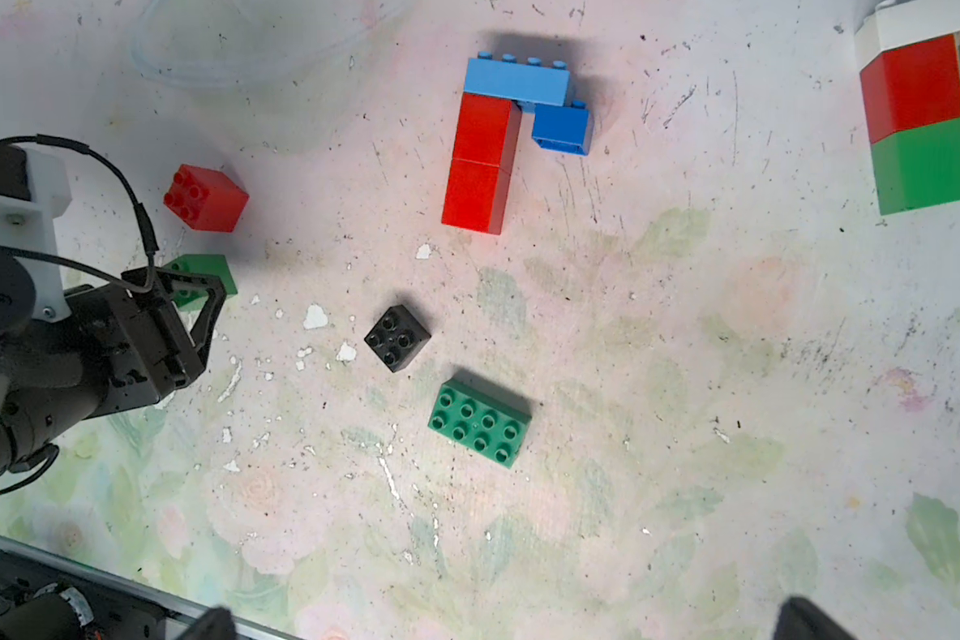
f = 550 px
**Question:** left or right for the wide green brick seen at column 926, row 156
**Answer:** right

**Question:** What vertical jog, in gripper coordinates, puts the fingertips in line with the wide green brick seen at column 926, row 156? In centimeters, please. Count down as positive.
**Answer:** -2.9

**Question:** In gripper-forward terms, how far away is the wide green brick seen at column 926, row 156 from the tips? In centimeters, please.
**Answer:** 22.5

